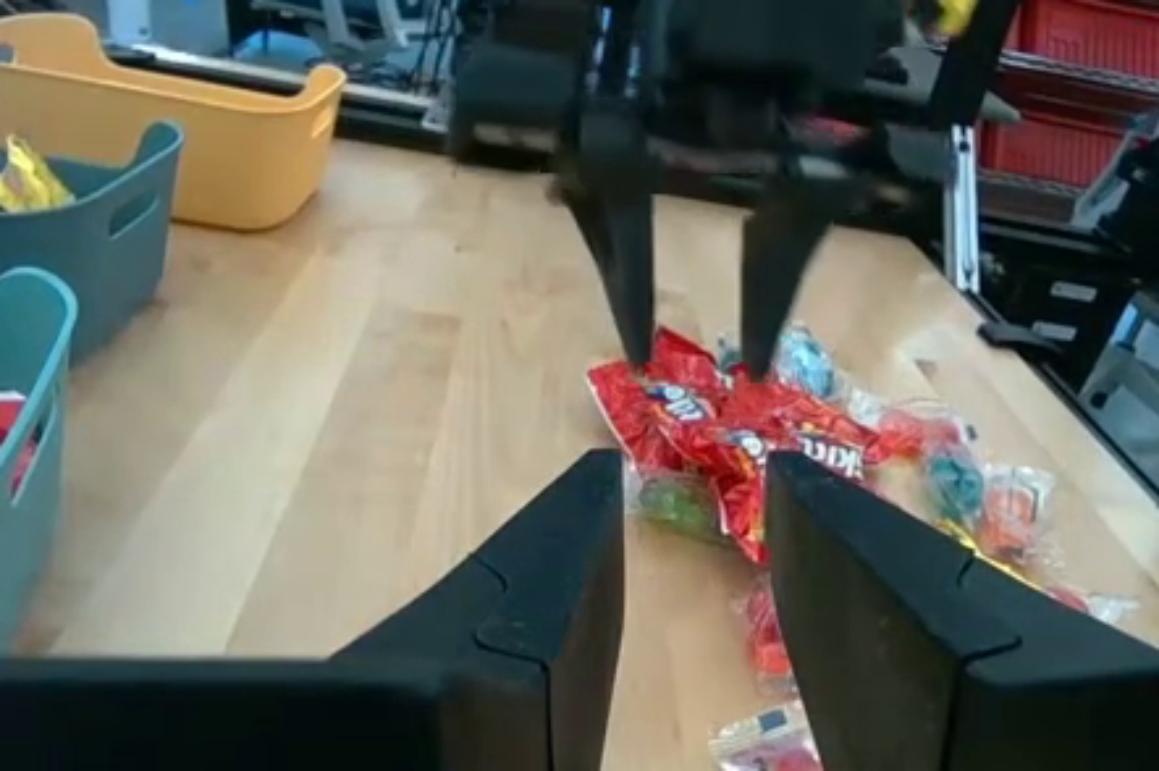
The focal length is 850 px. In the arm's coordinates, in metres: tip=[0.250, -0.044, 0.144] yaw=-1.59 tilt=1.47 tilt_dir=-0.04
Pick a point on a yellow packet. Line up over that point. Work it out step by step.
Yellow packet: pixel (22, 174)
Where the gripper would land: below the image
Offset right in the image ≈ -0.275 m
Offset up in the image ≈ 0.283 m
Image right, in the arm's axes = (cos(yaw), sin(yaw)) = (cos(-1.59), sin(-1.59)) = (-0.019, -1.000)
Image up, in the arm's axes = (-sin(yaw), cos(yaw)) = (1.000, -0.019)
Move = offset right * image right + offset up * image up = -0.275 * (-0.019, -1.000) + 0.283 * (1.000, -0.019) = (0.288, 0.270) m
New position = tip + move = (0.250, -0.044) + (0.288, 0.270) = (0.538, 0.226) m
Length of the move = sqrt(0.288^2 + 0.270^2) = 0.395 m
Lined up to begin with (within 0.02 m)? 0.395 >= 0.02, so no
